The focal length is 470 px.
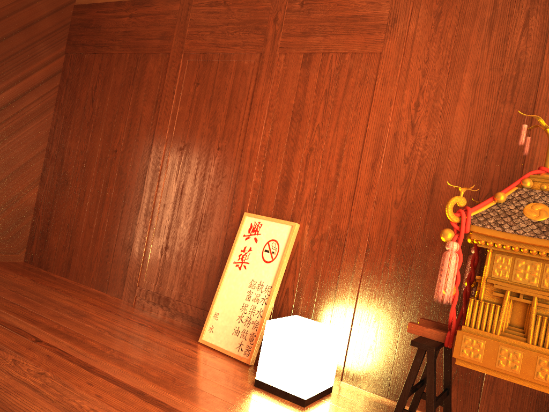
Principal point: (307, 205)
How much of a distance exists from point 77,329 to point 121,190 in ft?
3.98

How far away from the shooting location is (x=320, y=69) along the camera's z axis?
9.09ft

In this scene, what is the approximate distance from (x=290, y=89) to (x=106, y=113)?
1.66 m

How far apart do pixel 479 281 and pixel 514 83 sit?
1010mm

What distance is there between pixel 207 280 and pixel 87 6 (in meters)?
2.58

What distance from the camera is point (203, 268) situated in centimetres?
304

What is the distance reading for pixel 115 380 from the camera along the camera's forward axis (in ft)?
6.63

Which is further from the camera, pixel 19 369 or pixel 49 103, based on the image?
pixel 49 103

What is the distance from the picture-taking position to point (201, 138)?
10.4ft

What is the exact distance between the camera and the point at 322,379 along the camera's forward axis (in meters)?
2.23

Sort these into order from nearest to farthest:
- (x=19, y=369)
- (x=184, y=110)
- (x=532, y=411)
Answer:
1. (x=19, y=369)
2. (x=532, y=411)
3. (x=184, y=110)

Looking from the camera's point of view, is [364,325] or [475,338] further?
[364,325]

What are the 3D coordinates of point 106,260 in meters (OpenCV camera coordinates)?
(-1.48, 0.40, 3.49)

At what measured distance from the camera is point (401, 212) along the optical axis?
245 centimetres

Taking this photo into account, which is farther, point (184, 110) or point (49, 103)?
point (49, 103)

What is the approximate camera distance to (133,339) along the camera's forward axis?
2.57m

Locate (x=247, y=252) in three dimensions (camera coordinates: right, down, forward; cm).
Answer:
(-35, 27, 278)

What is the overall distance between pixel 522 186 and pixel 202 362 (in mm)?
1730

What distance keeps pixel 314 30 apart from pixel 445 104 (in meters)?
0.94

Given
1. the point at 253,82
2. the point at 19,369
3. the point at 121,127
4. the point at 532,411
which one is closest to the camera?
the point at 19,369

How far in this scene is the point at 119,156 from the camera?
354 centimetres

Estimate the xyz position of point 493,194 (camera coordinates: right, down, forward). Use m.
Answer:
(0.88, -0.05, 2.24)

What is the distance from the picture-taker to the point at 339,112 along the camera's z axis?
2684mm
